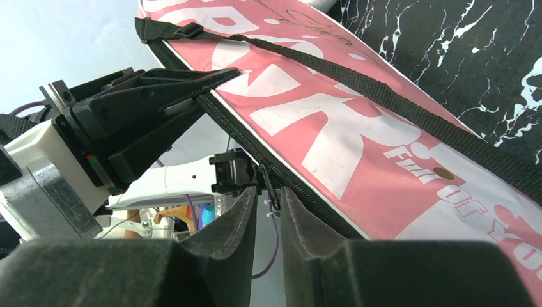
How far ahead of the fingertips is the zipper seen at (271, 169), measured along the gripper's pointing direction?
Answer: roughly 0.019 meters
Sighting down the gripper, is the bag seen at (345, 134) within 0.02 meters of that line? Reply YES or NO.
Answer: NO
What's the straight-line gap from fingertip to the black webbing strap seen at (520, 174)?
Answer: roughly 0.144 meters
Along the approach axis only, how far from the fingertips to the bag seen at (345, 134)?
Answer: roughly 0.040 meters
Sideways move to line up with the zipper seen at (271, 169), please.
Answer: right by 0.002 meters
